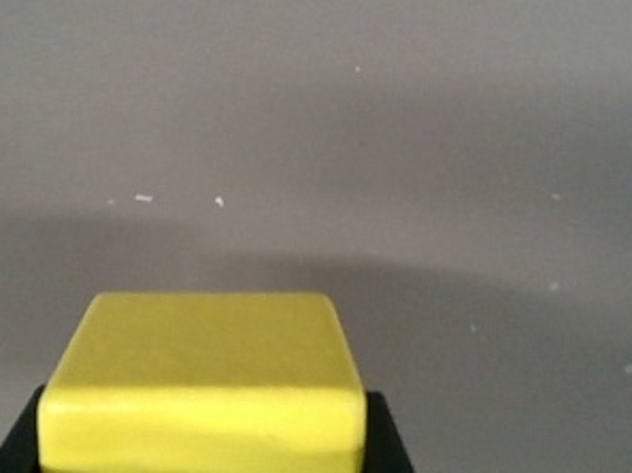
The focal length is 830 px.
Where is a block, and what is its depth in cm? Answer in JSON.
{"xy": [203, 418], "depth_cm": 13.0}
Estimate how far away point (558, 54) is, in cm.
22.3
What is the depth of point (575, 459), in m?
0.251
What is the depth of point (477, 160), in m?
0.230
